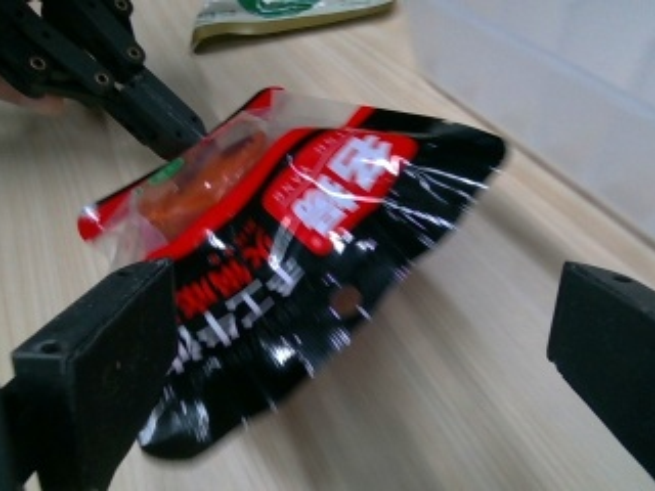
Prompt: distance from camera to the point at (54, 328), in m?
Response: approx. 0.062 m

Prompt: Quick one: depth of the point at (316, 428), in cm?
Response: approx. 13.7 cm

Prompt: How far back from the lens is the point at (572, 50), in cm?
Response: approx. 12.7 cm

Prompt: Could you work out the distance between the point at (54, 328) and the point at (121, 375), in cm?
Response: approx. 1.3 cm

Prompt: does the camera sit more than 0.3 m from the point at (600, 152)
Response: nope

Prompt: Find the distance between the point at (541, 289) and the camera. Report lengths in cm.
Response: approx. 14.6 cm

